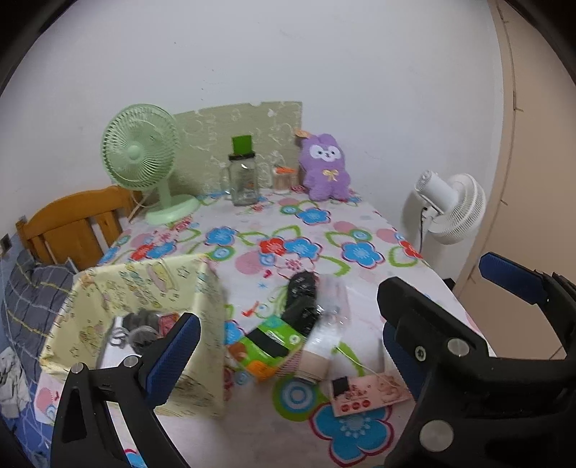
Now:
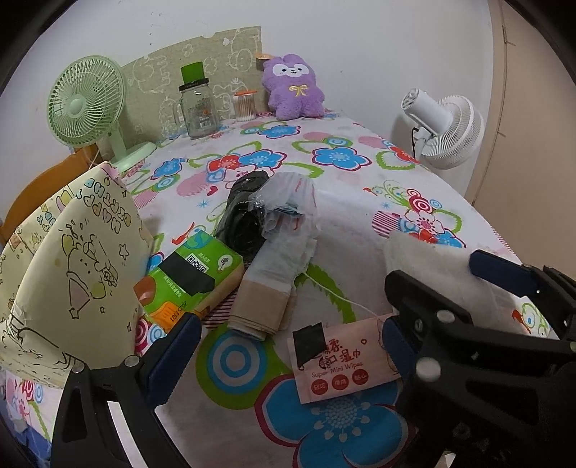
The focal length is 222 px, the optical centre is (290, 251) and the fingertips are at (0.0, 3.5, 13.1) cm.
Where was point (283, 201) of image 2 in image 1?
[331, 307]
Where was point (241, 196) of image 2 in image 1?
[306, 300]
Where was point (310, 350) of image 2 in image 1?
[340, 389]
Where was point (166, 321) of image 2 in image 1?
[256, 372]
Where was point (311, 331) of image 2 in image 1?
[341, 380]
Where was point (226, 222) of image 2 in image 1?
[296, 315]
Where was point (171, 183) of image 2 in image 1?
[228, 256]
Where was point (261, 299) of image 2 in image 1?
[314, 362]
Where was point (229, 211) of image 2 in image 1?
[298, 308]
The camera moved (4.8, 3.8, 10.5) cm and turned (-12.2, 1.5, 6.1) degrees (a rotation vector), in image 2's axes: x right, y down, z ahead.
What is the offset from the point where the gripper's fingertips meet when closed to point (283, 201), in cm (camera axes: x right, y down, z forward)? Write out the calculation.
Match in image 1: (331, 307)
Lens distortion: too large to triangulate
Depth ≈ 14.1 cm
Right of the camera = (x - centre x) · depth / focal length = (283 - 290) · 14.1 / 222 = -0.4 cm
Down from the camera = (y - centre y) · depth / focal length = (201 - 251) · 14.1 / 222 = -3.2 cm
From the fingertips = (right, down, depth) - fingertips = (-0.4, -3.2, 14.1) - (0.0, 3.5, 13.1) = (-0.4, -6.7, 1.0) cm
Between the fingers? no
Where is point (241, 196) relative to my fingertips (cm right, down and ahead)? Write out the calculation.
Match in image 1: (306, 300)
Lens distortion: small
With the camera's turn undone = (306, 300) rotated by (12.2, -1.5, -6.1) degrees = (302, 250)
Parallax in x = 302 - 241 = 61 px
Pixels from centre = 302 - 290 = 12 px
Depth = (focal length · move right - pixels from centre · move ahead) / parallax = (222 · 4.8 - 12 · 10.5) / 61 = (1065.6 - 126) / 61 = 939.6 / 61 = 15.4 cm
Right of the camera ≈ -3.6 cm
Down from the camera ≈ -4.0 cm
From the fingertips = (right, down, depth) - fingertips = (-3.6, -4.0, 15.4) - (0.0, 3.5, 13.1) = (-3.6, -7.5, 2.3) cm
Between the fingers? no
